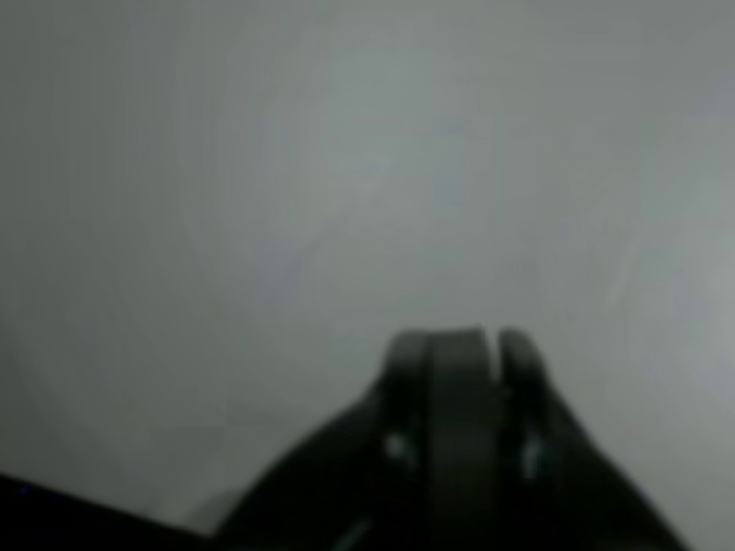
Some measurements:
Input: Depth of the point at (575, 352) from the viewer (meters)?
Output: 0.203 m
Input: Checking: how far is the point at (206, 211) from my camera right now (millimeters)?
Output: 215 mm
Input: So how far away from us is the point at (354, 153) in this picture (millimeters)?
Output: 215 mm
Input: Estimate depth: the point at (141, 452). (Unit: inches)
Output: 8.1 in
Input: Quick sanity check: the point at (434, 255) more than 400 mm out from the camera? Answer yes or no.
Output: no
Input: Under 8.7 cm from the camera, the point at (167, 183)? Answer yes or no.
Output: no
